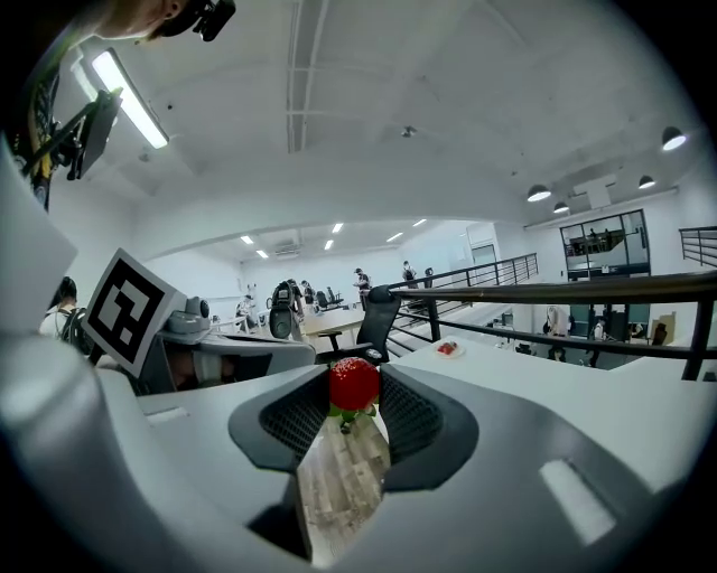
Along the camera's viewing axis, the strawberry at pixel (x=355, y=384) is 0.1 meters out.
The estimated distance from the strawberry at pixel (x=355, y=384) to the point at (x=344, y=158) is 3.2 meters.
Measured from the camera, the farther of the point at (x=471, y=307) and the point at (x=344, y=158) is the point at (x=471, y=307).
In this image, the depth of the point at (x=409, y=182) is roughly 2.8 meters.
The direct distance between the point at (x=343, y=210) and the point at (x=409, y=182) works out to 1.4 meters.
